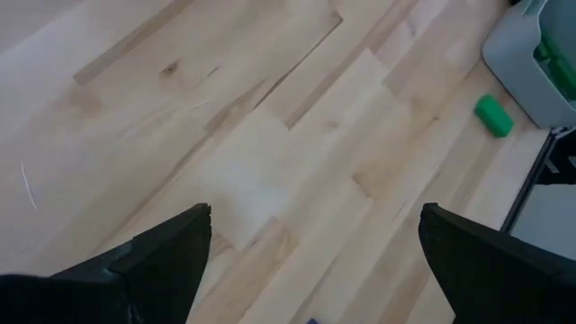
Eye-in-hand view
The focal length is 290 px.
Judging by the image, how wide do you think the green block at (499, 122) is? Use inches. 1.4 inches.
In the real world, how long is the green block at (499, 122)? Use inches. 2.6 inches.
